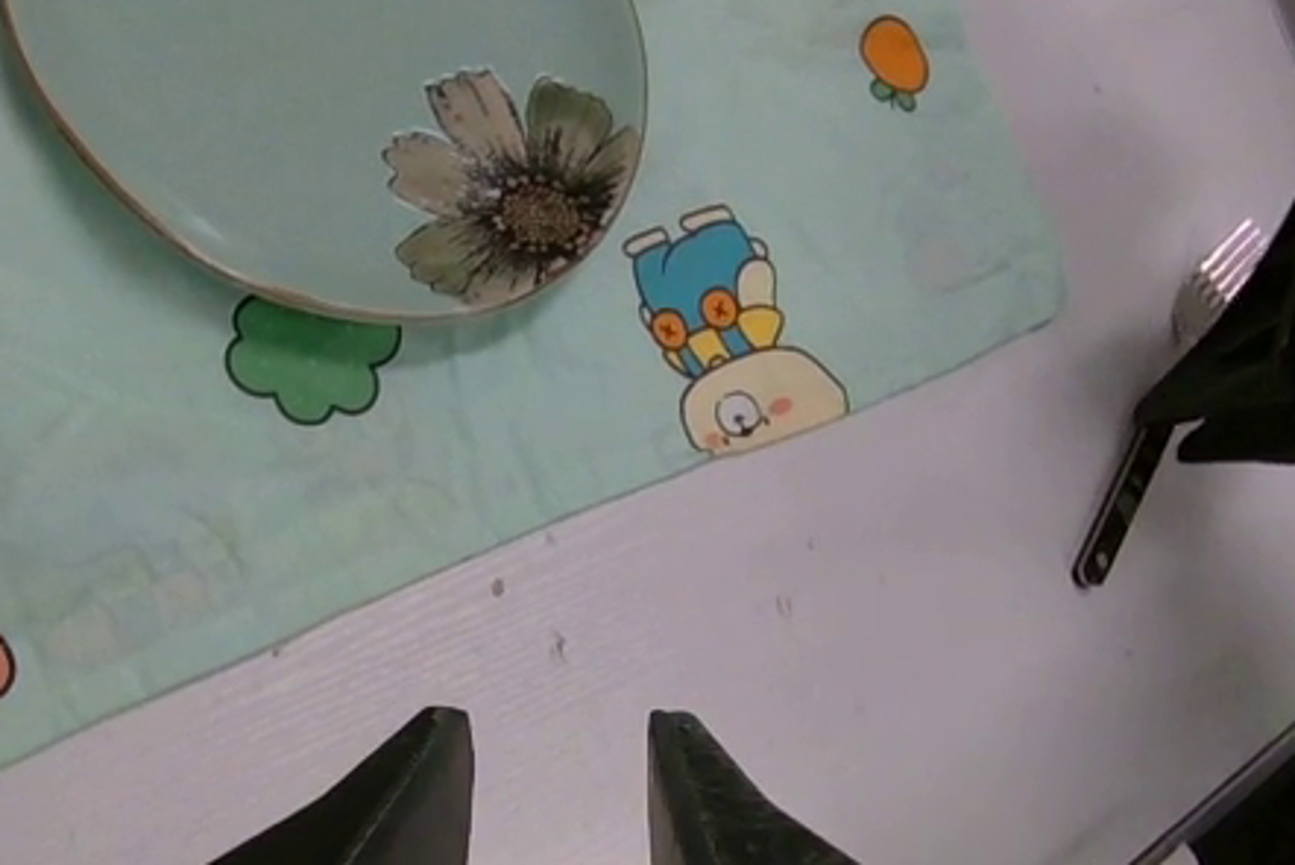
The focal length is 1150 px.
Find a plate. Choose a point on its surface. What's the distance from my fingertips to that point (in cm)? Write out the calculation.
Where the fingertips would meet: pixel (551, 731), depth: about 14.9 cm
Plate: pixel (326, 92), depth: about 34.6 cm
Ahead = object depth - fingertip depth = 34.6 - 14.9 = 19.7 cm
Right of the fingertips: about -7.6 cm
Down from the fingertips: about -17.2 cm
Total distance = sqrt(ahead^2 + right^2 + down^2) = sqrt(19.7^2 + (-7.6)^2 + (-17.2)^2) = 27.2 cm
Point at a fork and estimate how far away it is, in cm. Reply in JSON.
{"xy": [1126, 485], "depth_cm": 49.0}
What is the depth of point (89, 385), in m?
0.305
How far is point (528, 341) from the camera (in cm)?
37.1
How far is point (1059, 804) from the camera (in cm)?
45.2
